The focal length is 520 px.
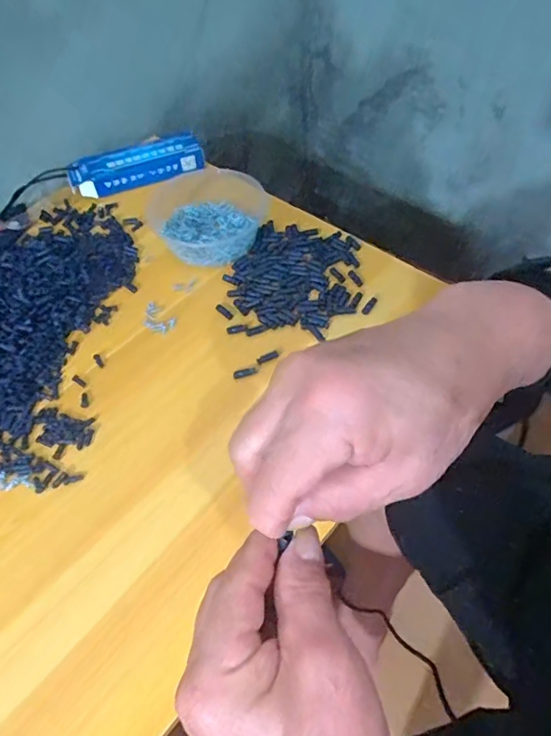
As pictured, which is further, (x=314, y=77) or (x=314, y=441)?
(x=314, y=77)

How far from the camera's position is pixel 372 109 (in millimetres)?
938

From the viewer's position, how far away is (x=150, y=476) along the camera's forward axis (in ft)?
1.58

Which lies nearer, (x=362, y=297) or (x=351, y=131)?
(x=362, y=297)

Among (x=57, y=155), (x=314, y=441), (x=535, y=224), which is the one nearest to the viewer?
(x=314, y=441)

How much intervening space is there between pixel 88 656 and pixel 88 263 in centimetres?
42.4

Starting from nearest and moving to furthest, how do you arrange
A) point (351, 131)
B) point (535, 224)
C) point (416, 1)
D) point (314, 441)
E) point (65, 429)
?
1. point (314, 441)
2. point (65, 429)
3. point (416, 1)
4. point (535, 224)
5. point (351, 131)

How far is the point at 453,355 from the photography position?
20.9 centimetres

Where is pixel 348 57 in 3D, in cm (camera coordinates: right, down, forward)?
(12.6, -53.4, 89.5)

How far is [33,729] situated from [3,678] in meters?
0.04

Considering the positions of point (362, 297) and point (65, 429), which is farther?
point (362, 297)

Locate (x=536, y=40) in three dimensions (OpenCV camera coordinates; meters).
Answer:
(0.326, -0.408, 0.648)

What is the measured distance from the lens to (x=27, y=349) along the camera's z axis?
0.55 m

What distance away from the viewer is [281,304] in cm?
57.6

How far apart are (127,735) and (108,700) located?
27mm

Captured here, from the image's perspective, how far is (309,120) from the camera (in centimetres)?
100.6

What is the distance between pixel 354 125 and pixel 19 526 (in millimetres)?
881

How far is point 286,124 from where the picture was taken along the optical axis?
101.3 centimetres

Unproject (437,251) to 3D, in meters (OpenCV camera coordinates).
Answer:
(0.329, -0.235, 1.052)

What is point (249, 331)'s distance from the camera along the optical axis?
56.0cm

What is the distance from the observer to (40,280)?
0.59 meters

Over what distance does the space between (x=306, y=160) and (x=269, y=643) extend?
3.315 feet

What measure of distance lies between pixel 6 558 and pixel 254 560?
0.30 m
